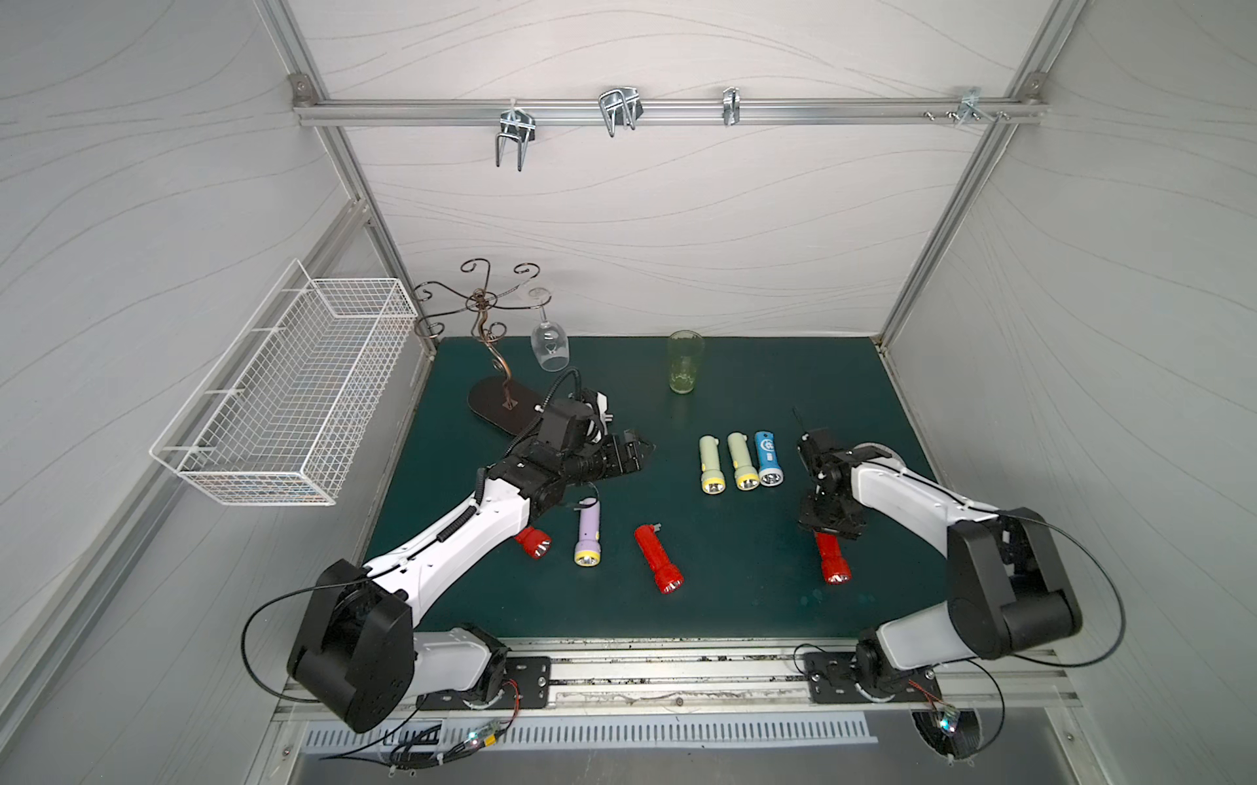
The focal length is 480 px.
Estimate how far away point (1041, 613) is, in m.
0.448
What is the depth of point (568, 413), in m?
0.637
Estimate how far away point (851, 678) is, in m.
0.752
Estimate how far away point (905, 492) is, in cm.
56.8
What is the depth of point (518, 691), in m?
0.738
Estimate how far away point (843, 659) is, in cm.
76.8
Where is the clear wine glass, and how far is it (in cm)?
(550, 340), 91.5 cm
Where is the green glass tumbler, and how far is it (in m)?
(686, 352), 1.080 m
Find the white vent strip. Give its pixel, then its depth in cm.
(692, 731), 71.4 cm
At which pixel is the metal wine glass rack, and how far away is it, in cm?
(480, 302), 85.9 cm
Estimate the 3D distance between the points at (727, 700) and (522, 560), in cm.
40.9
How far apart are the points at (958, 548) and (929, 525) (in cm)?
6.5
